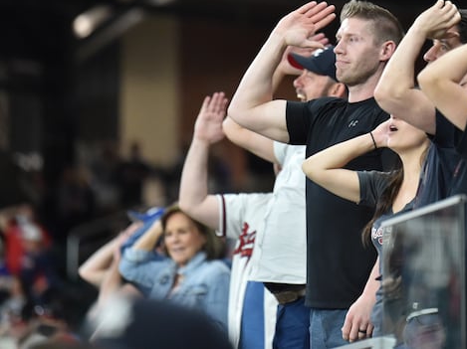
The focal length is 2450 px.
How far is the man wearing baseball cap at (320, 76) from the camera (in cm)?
1043.2
